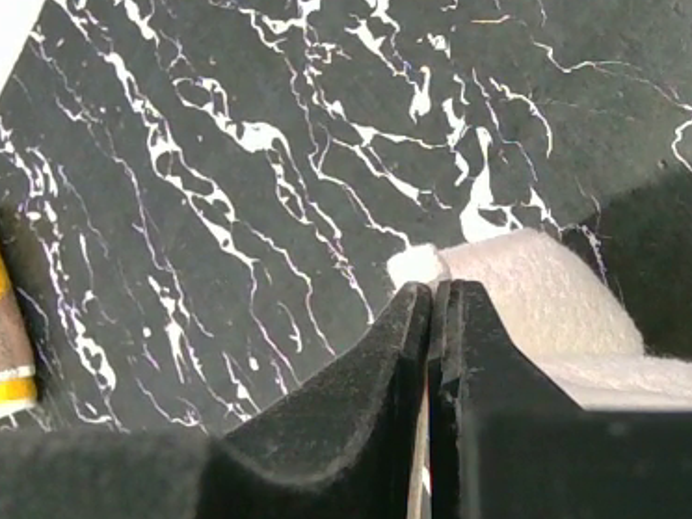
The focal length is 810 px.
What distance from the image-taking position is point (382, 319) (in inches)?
4.71

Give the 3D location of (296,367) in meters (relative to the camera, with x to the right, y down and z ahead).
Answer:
(-0.023, 0.055, 0.426)

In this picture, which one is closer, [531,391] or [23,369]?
[531,391]

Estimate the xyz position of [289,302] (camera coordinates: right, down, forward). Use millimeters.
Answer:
(-27, 21, 420)

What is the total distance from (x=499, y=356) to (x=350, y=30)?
11.13 inches

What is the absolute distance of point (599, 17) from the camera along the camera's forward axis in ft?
0.920

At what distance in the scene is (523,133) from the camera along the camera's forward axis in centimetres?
31.1

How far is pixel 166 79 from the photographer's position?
450 millimetres

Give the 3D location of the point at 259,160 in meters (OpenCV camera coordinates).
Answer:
(-0.042, -0.050, 0.414)

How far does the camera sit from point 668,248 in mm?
281

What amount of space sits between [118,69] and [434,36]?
0.721 ft

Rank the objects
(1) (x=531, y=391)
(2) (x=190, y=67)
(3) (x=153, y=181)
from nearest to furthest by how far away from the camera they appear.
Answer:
(1) (x=531, y=391) → (2) (x=190, y=67) → (3) (x=153, y=181)

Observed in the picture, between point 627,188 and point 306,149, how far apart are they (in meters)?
0.163

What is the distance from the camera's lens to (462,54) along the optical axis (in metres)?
0.323

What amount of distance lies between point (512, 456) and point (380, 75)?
332 millimetres

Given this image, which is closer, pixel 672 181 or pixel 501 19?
pixel 672 181

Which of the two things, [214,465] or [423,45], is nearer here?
[214,465]

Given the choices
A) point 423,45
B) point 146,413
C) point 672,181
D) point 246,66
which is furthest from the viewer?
point 146,413

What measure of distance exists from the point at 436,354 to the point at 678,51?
20.5cm

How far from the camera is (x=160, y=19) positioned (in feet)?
1.455

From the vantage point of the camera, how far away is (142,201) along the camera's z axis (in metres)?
0.484

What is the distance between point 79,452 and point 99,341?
526 millimetres

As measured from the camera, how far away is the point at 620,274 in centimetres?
29.6
